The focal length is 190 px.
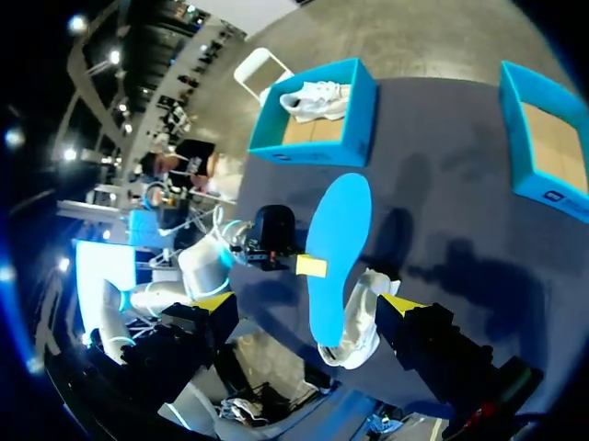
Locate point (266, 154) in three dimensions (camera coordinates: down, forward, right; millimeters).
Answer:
(-235, 599, -134)

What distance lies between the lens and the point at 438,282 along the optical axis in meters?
0.35

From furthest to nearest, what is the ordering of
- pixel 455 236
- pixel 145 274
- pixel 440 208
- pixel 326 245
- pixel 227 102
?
pixel 145 274 → pixel 227 102 → pixel 440 208 → pixel 455 236 → pixel 326 245

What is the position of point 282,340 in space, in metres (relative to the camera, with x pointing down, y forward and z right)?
(0.416, 0.612, -0.088)

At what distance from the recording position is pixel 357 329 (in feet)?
1.32

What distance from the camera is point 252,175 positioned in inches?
31.78

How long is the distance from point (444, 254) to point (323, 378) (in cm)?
105.8

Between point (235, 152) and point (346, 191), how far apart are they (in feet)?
8.99

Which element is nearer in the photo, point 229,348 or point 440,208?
point 440,208

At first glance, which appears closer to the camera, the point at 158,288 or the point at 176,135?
the point at 158,288

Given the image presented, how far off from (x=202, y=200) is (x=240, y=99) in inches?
75.39

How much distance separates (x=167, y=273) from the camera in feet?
11.18

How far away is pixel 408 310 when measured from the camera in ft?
0.26

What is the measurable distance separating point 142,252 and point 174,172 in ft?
11.00

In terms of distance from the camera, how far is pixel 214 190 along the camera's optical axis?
4.286 feet

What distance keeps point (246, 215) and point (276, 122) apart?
0.41 m

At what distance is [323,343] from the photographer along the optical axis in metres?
0.26

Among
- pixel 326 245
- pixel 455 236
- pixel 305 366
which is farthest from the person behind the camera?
pixel 305 366

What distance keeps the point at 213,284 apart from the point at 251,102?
3.00m

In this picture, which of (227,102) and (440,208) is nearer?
(440,208)

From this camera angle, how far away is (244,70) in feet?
4.18

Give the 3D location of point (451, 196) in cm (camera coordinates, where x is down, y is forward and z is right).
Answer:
(-6.9, 35.2, 33.1)

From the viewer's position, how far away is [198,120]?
4.11 metres
